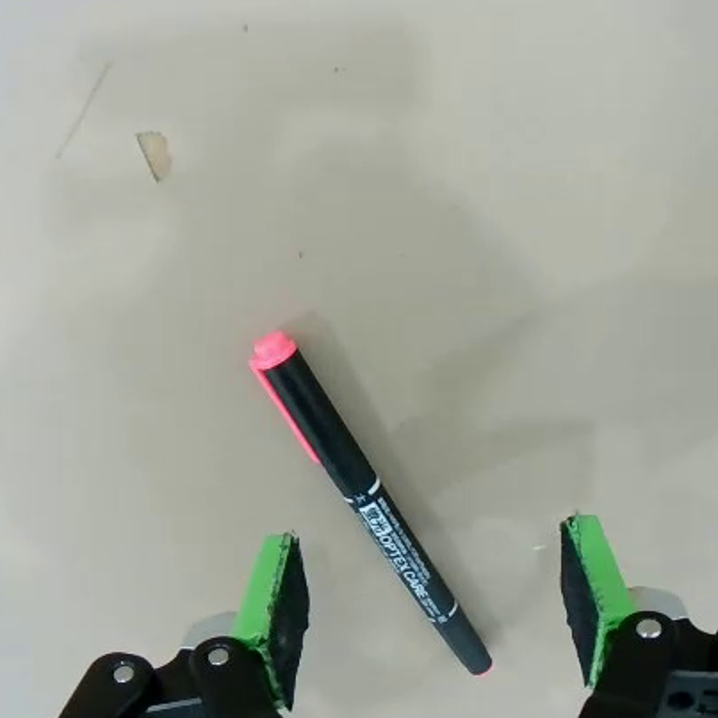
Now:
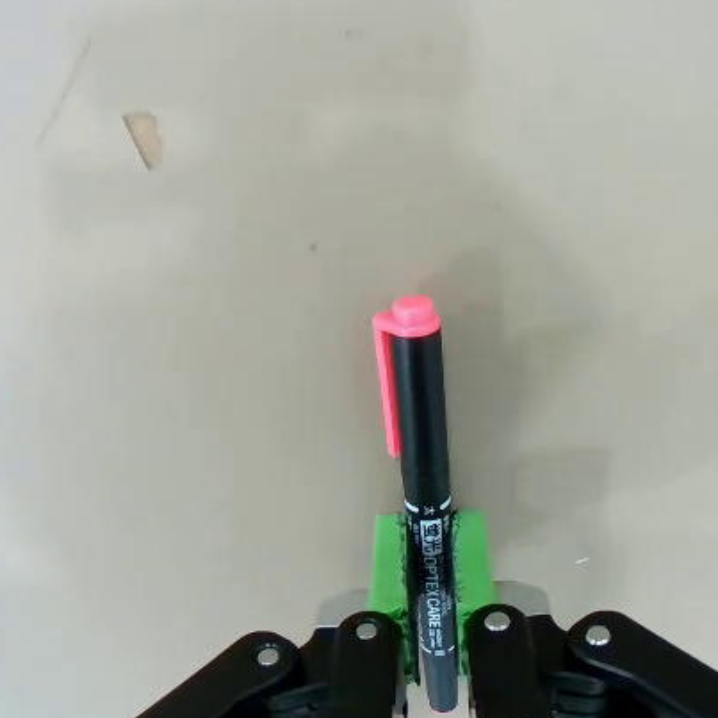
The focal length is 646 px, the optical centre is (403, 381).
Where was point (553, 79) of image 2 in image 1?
[504, 109]
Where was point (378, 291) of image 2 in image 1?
[352, 290]
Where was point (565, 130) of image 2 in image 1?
[514, 153]
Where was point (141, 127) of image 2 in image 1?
[152, 145]
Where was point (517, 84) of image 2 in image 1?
[473, 113]
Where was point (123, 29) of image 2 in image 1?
[136, 57]
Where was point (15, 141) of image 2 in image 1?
[35, 151]
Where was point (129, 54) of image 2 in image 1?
[141, 79]
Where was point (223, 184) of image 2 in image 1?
[220, 195]
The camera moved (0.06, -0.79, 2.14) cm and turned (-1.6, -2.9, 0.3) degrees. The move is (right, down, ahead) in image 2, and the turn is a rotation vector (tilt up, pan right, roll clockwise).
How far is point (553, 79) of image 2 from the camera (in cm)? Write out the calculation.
In image 1: (504, 109)
Lens distortion: too large to triangulate
Depth by eye: about 11.9 cm
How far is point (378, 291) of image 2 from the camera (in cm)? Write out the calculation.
In image 1: (352, 290)
Lens distortion: small
Without the rotation = (352, 290) rotated by (1.6, 2.9, -0.3) degrees = (384, 272)
Shift in y = 272 - 291 = -19 px
Pixels from centre = 272 - 381 = -109 px
Depth = (focal length * move down - pixels from centre * move ahead) / shift = (646 * (-0.79) - (-109) * 2.14) / (-19) = (-510.34 - (-233.26)) / (-19) = -277.08 / (-19) = 14.6 cm
